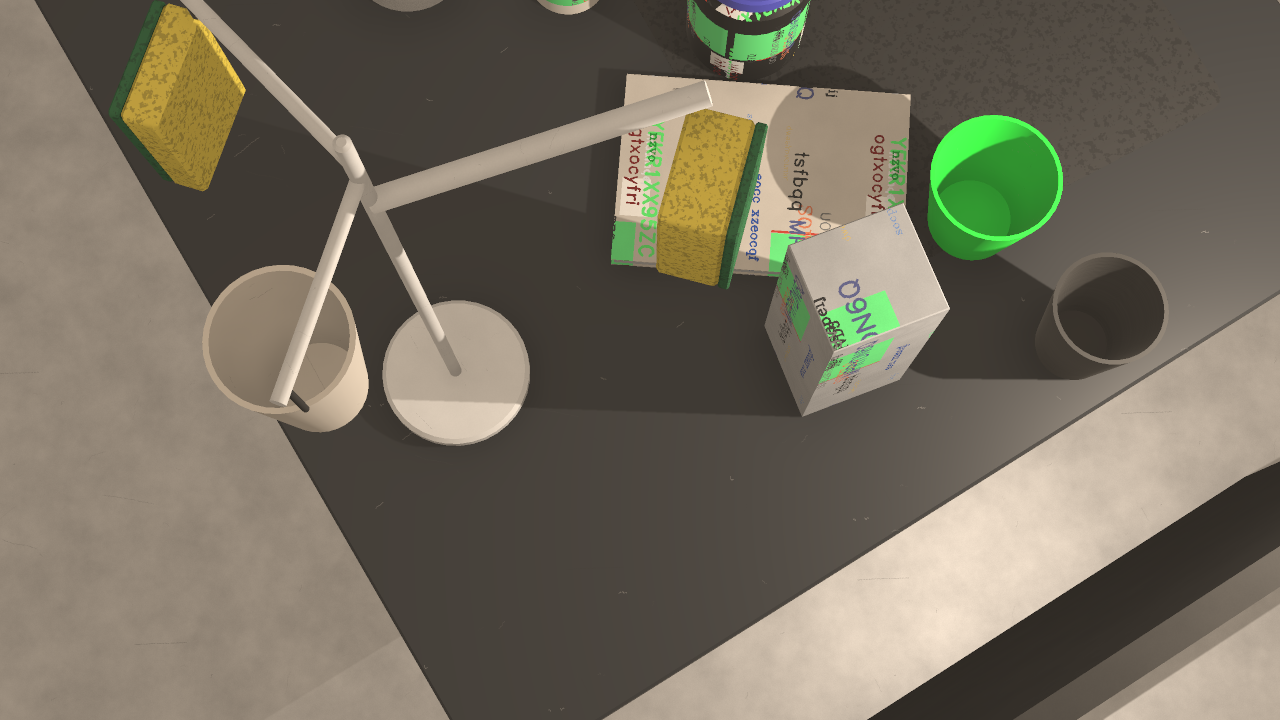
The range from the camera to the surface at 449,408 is 46.1 inches.
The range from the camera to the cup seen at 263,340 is 34.1 inches.
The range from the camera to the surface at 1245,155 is 48.4 inches.
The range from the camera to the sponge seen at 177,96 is 31.9 inches.
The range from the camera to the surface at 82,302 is 73.0 inches.
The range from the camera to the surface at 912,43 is 49.1 inches.
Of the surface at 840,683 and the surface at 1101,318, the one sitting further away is the surface at 840,683.
